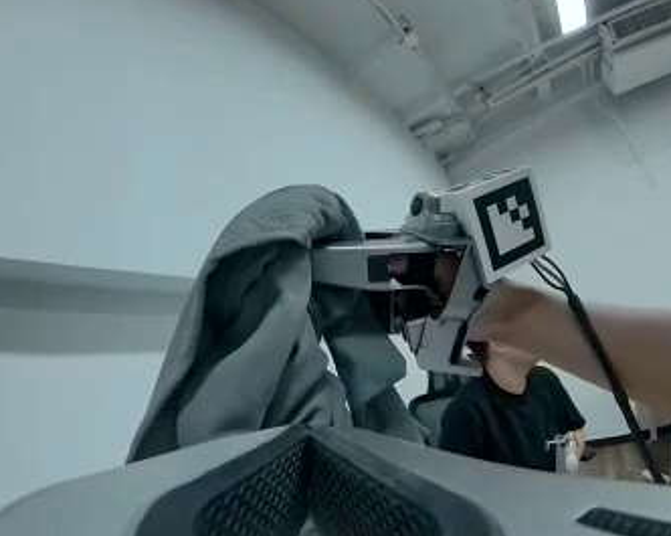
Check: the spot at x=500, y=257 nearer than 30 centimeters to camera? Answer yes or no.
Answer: yes
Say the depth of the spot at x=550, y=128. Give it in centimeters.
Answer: approximately 253.9 centimeters
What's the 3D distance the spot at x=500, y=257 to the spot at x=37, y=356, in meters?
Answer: approximately 0.802 meters
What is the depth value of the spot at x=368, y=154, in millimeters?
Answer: approximately 1696 millimeters
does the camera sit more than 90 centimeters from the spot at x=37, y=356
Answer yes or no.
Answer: no
